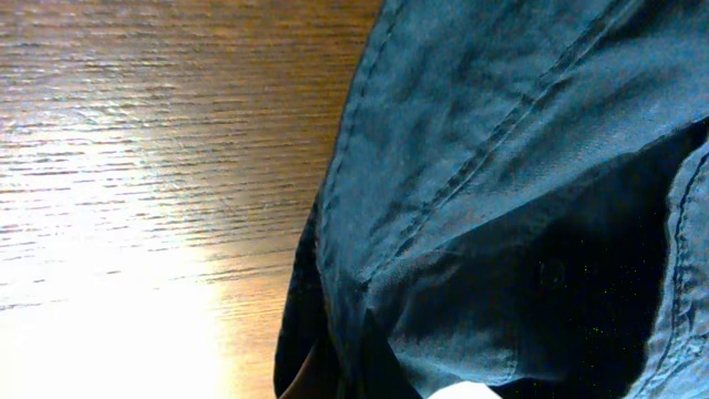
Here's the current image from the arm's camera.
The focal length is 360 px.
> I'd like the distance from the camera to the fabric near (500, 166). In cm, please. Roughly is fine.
10cm
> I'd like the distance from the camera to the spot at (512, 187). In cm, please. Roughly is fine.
11cm
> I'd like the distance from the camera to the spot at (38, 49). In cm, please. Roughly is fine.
6cm
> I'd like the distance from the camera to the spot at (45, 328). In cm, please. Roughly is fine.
12cm
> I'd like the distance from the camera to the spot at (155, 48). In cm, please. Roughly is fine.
7cm
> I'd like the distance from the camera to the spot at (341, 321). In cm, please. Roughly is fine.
8cm
